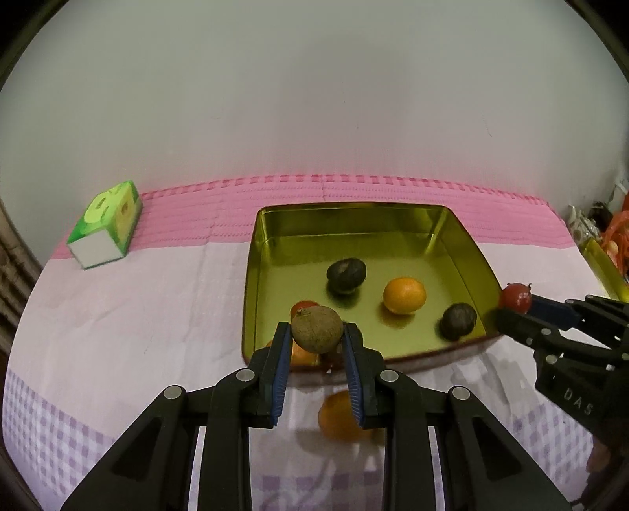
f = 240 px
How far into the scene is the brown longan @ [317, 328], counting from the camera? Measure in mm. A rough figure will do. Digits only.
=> 111
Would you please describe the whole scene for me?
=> A black gripper reaches over a table covered with a pink, white and checked cloth, holding a round brown item above a shiny gold tray. Several small fruit-like items are in or near the tray, and a second black gripper on the right holds a small red one. A green and white box sits to the left, with a plain pale wall behind the table.
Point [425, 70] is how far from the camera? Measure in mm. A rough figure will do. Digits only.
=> 257
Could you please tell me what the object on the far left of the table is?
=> It is a small green and white box with a yellow-green design on it.
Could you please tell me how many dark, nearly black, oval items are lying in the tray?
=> There are two dark oval items in the tray.
